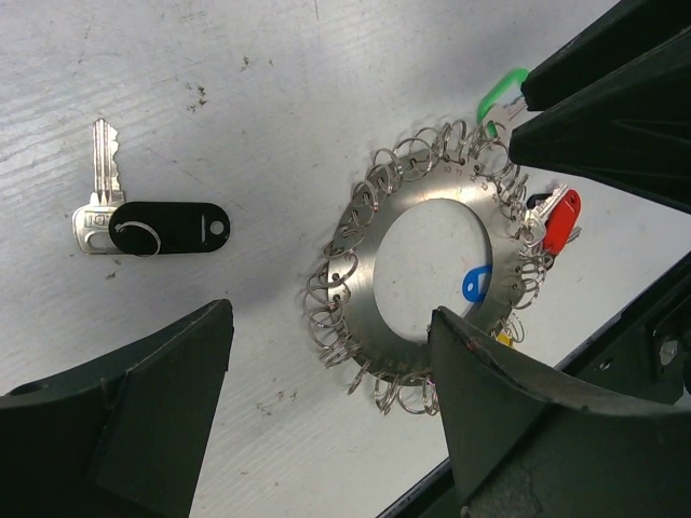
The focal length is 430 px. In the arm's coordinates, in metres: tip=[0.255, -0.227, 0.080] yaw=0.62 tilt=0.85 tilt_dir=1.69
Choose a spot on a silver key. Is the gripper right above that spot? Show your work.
Silver key: pixel (90, 220)
Where the gripper would land: (269, 278)
Gap right in the picture ~ -0.074 m
Gap up in the picture ~ 0.031 m
Picture right, in the arm's axes = (cos(yaw), sin(yaw)) = (cos(0.62), sin(0.62)) = (0.814, 0.581)
Picture up, in the arm's axes = (-sin(yaw), cos(yaw)) = (-0.581, 0.814)
Move = gap right * picture right + gap up * picture up = -0.074 * (0.814, 0.581) + 0.031 * (-0.581, 0.814) = (-0.078, -0.018) m
Target = tip + move = (0.255, -0.227) + (-0.078, -0.018) = (0.177, -0.245) m
Length of the move = sqrt((-0.078)**2 + (-0.018)**2) = 0.080 m
Lined up (within 0.02 m)? 0.080 >= 0.02, so no
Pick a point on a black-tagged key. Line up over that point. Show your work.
Black-tagged key: pixel (143, 227)
Where the gripper would land: (269, 278)
Gap right in the picture ~ -0.055 m
Gap up in the picture ~ 0.027 m
Picture right, in the arm's axes = (cos(yaw), sin(yaw)) = (cos(0.62), sin(0.62)) = (0.814, 0.581)
Picture up, in the arm's axes = (-sin(yaw), cos(yaw)) = (-0.581, 0.814)
Move = gap right * picture right + gap up * picture up = -0.055 * (0.814, 0.581) + 0.027 * (-0.581, 0.814) = (-0.060, -0.010) m
Target = tip + move = (0.255, -0.227) + (-0.060, -0.010) = (0.195, -0.237) m
Length of the move = sqrt((-0.060)**2 + (-0.010)**2) = 0.061 m
Already lined up (within 0.02 m)? 0.061 >= 0.02, so no
